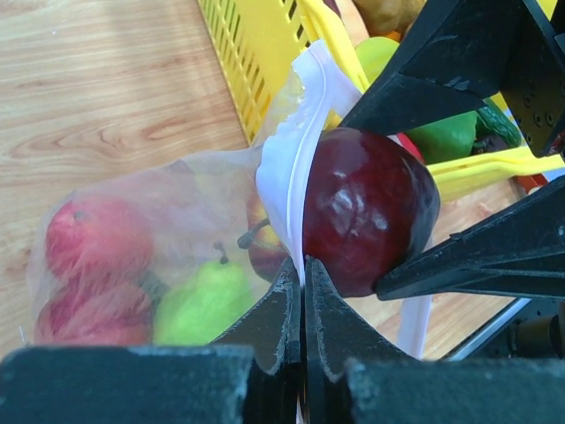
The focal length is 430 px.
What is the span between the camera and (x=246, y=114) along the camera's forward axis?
1.534ft

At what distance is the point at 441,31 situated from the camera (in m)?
0.152

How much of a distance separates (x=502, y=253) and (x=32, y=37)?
0.500 m

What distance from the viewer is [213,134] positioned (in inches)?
19.19

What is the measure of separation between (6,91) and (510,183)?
652 mm

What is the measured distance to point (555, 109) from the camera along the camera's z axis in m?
0.150

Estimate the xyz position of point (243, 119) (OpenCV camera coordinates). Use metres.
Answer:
(-0.042, -0.102, 0.481)

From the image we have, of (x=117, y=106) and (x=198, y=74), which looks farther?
(x=198, y=74)

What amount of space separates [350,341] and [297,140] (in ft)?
0.232

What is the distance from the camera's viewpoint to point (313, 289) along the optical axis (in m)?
0.113

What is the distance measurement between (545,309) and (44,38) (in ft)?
2.176

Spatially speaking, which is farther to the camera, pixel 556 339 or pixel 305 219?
pixel 556 339

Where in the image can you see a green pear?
(201, 297)

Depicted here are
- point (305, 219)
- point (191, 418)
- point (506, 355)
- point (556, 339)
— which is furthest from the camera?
point (506, 355)

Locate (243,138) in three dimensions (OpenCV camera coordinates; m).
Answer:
(-0.044, -0.085, 0.499)

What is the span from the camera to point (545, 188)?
0.376ft

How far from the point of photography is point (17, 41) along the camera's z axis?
44.8 cm

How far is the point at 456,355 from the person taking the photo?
1.613 ft
